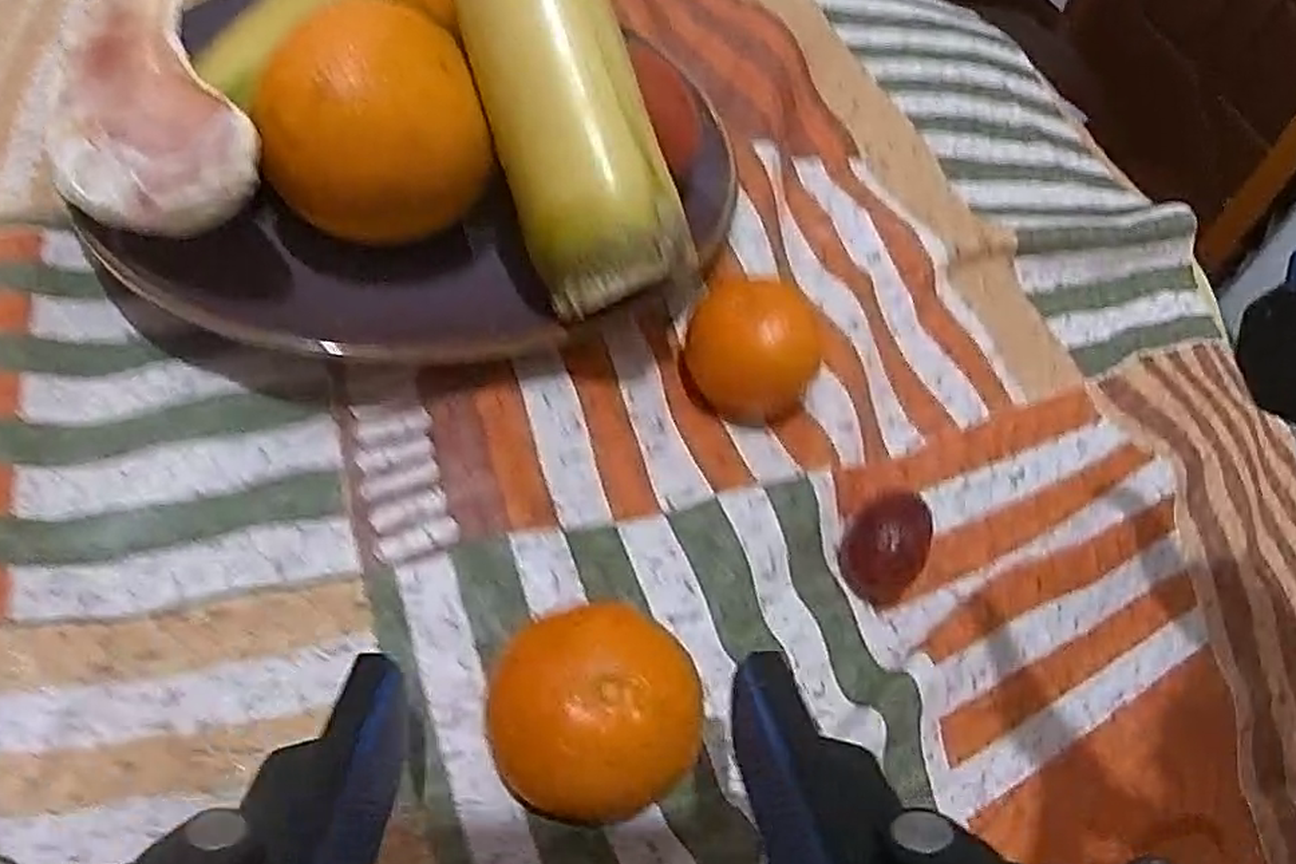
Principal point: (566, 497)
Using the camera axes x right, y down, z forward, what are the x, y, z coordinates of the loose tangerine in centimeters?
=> (0.3, 3.8, 12.3)
